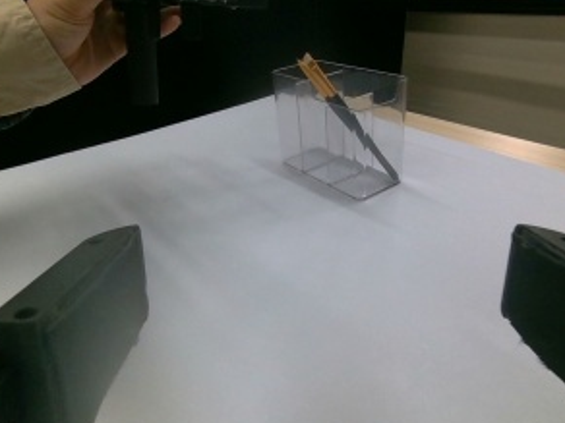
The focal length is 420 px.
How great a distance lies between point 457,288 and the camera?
0.272 metres

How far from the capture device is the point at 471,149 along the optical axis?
1.492 feet

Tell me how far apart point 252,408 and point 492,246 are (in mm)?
209

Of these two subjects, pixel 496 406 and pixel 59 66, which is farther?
pixel 59 66

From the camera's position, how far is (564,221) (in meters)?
0.325

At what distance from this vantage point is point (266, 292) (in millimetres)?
289

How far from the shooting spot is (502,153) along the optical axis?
47.5 centimetres

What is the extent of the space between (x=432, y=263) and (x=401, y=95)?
0.152m

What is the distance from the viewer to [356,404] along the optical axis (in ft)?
0.684

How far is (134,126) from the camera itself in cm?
102.5

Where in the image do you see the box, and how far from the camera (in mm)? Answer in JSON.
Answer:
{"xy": [339, 132], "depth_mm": 366}

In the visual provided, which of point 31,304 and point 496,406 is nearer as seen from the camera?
point 31,304

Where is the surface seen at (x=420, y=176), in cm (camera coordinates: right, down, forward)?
(13.6, -3.4, 41.1)

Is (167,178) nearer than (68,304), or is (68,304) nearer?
(68,304)

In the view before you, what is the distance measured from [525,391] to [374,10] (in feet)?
4.268

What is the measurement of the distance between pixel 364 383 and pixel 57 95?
0.327m

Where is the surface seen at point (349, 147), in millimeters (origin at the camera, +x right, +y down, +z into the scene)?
(58, -55, 365)

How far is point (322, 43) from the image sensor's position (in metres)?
1.220
